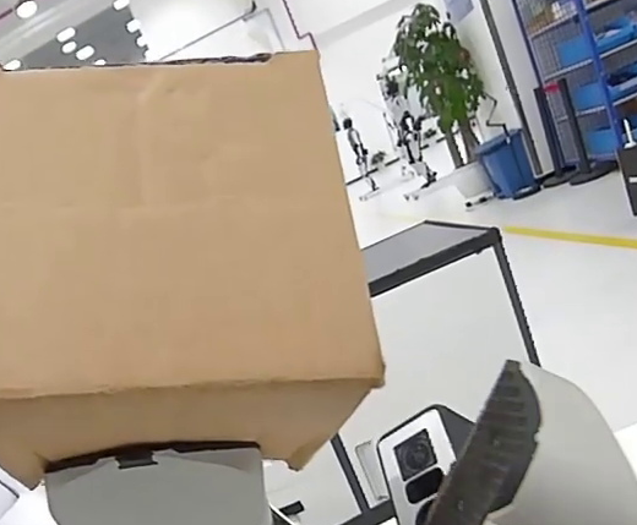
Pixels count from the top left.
Of point (588, 141) and point (103, 408), the more distant from the viewpoint is point (588, 141).
From the camera, point (424, 453) is more distant than point (233, 382) by 13.8 cm.
Relative to the camera, point (202, 333) sits at a depth of 10.0 cm.
The range from the camera to point (625, 7) is 473.2 cm.
Point (140, 395) sits 9.5 cm from the camera.
The distance of point (202, 333) from point (103, 408) is about 2.2 cm.
